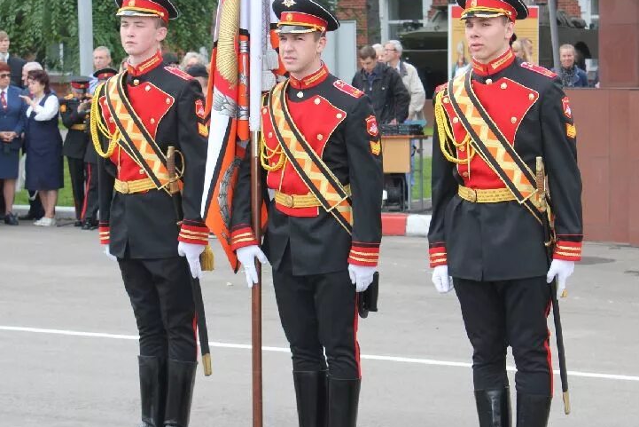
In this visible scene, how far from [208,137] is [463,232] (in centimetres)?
127

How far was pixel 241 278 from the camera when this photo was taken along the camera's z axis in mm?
12742

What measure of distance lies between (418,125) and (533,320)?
1078 cm

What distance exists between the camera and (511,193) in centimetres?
604

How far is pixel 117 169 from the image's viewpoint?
274 inches

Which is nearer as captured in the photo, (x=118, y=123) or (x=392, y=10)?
(x=118, y=123)

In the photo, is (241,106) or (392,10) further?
(392,10)

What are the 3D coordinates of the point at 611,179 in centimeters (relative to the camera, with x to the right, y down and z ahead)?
(283, -33, 1448)

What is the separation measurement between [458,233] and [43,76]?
37.5 feet

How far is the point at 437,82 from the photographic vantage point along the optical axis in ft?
107

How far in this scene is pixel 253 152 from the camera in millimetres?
6546

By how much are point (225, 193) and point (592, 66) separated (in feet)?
69.3

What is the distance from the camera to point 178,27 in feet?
68.6

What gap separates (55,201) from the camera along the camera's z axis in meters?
17.1

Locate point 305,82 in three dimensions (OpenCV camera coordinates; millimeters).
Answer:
(-60, -559, 6389)

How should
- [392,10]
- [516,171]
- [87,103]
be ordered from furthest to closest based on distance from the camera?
[392,10]
[87,103]
[516,171]

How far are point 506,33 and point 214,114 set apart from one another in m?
1.36

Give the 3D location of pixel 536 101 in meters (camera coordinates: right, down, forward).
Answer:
(0.87, -0.45, 5.97)

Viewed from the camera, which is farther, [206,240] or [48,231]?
[48,231]

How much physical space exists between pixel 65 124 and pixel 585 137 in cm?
572

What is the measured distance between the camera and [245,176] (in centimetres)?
660

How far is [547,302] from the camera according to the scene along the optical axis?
20.1ft

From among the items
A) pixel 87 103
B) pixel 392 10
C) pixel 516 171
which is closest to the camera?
pixel 516 171
